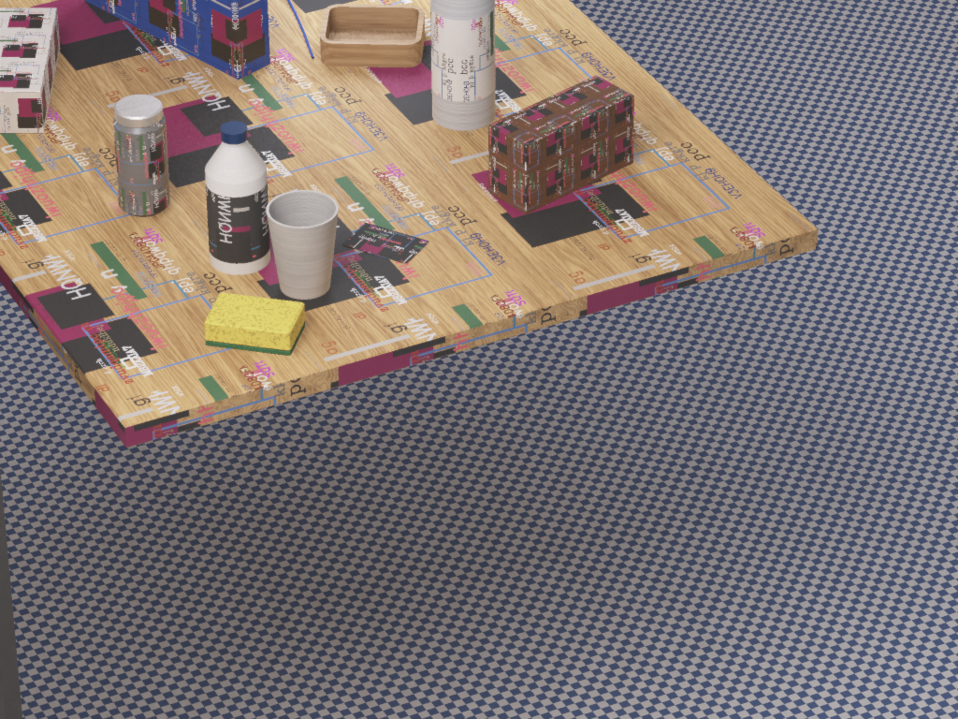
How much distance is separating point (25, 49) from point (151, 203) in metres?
0.34

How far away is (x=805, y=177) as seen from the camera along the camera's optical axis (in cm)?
641.3

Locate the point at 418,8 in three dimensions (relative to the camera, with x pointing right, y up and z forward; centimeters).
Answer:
(-7.5, 43.3, 513.2)

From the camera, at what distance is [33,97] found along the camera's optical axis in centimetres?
492.5

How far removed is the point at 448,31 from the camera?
4878 mm

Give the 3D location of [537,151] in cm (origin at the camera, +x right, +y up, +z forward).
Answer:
(6.7, 23.9, 475.7)

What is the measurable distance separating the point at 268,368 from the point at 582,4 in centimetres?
245.0

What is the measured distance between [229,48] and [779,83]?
1795mm

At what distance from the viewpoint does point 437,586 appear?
555.2 cm

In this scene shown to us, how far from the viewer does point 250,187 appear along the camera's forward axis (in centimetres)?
463.1

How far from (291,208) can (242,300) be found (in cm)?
13.2

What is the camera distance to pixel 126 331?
180.91 inches

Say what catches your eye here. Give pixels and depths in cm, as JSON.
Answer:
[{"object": "jar", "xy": [141, 155], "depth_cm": 474.1}, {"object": "box", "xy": [560, 144], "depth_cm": 478.0}]

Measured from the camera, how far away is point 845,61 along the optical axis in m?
6.71

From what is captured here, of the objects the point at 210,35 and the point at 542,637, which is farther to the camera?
the point at 542,637

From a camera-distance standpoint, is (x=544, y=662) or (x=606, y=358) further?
(x=606, y=358)

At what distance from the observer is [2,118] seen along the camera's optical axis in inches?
194.53

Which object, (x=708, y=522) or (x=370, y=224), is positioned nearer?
(x=370, y=224)
